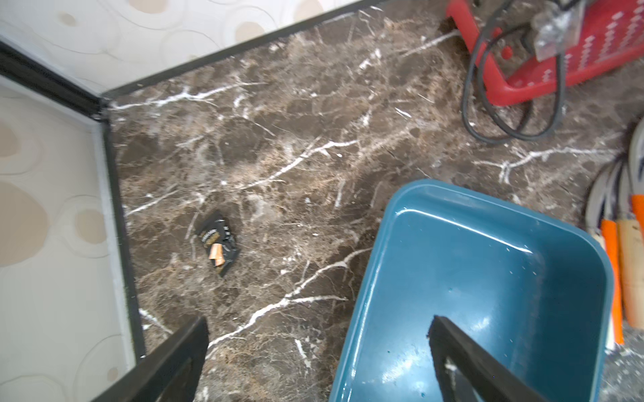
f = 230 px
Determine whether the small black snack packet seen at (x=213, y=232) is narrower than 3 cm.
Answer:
Nope.
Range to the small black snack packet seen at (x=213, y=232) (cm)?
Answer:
Roughly 32.8 cm.
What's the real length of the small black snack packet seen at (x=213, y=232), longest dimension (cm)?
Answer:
Roughly 7.5 cm.
